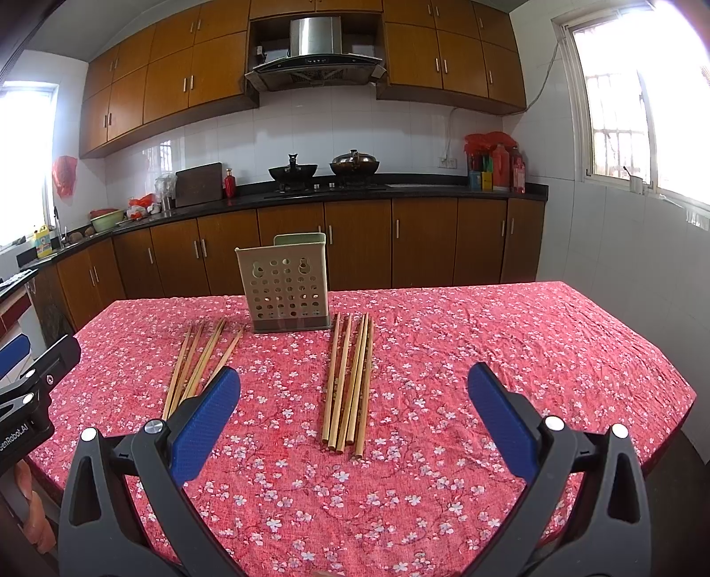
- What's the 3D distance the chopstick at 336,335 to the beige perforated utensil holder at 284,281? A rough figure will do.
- 11 cm
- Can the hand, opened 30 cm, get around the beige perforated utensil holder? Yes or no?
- Yes
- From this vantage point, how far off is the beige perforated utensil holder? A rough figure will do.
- 39 cm
